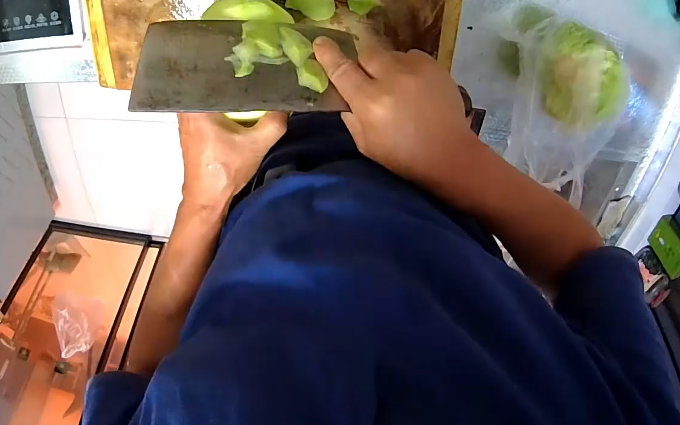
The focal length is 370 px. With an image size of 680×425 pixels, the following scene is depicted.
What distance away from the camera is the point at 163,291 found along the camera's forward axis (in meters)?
0.334

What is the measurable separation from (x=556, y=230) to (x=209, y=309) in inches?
12.22

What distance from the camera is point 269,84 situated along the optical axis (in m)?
0.270

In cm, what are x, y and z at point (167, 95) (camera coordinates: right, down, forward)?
(-12.3, -8.4, 23.8)

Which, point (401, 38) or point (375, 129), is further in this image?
point (401, 38)

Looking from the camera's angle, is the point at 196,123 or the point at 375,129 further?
the point at 196,123

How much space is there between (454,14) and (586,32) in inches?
8.08

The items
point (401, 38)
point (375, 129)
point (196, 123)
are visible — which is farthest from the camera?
point (401, 38)

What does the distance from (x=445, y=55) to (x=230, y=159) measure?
1.035ft

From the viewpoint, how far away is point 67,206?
1550 mm

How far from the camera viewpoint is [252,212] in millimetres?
317

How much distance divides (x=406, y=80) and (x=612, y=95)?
1.106 feet

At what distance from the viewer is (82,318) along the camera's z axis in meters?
1.187

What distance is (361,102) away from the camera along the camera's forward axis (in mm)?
266

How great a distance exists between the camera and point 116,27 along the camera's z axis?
0.367 metres

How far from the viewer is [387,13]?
0.405 metres

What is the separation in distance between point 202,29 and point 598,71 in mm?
477

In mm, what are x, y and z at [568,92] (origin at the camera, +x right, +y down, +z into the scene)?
(327, -147, 426)

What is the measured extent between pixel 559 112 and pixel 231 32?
17.67 inches

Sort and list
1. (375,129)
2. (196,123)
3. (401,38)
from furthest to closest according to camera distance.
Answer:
(401,38) → (196,123) → (375,129)

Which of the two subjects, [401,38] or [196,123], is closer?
[196,123]

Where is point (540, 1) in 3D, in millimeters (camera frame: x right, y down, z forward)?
(323, -293, 434)

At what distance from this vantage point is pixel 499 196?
29.0cm
